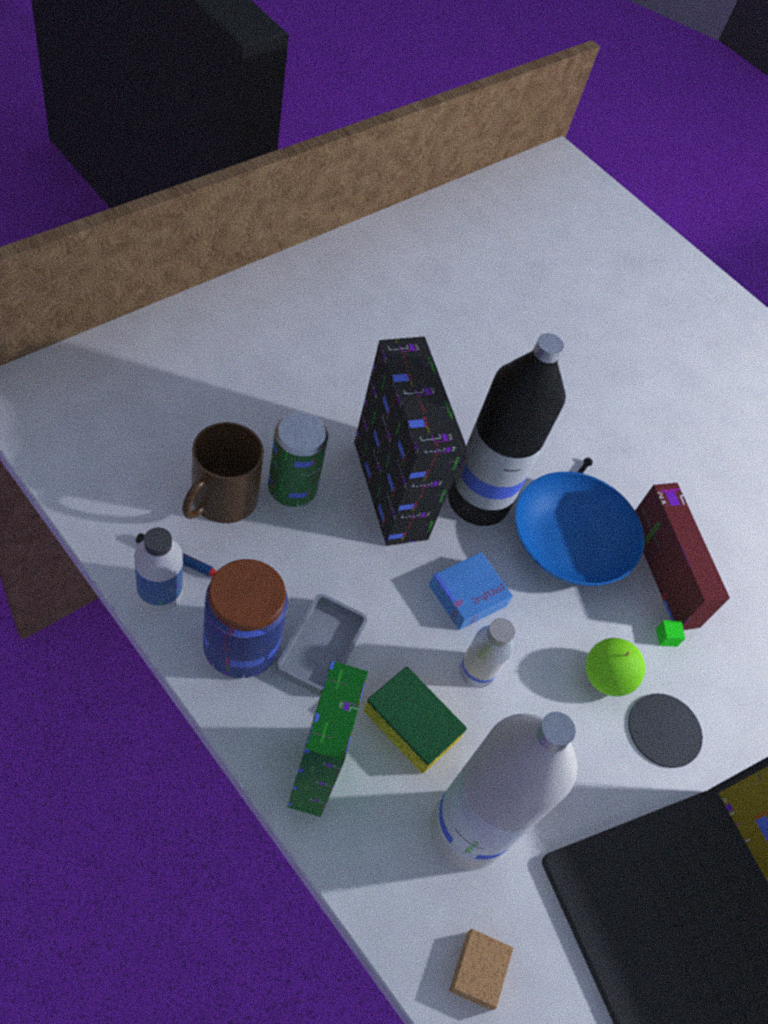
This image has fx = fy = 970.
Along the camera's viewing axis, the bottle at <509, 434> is 1139 millimeters out.
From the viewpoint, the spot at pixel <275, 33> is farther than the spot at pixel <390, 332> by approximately 339 millimeters.
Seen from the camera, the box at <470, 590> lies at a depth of 1208 millimeters.
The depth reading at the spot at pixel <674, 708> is 1196 millimeters.
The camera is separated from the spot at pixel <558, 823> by 1095 millimeters.
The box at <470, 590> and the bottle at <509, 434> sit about 205 millimeters from each other.
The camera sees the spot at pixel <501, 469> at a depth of 1193 millimeters.
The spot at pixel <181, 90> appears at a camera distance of 2012 millimeters.
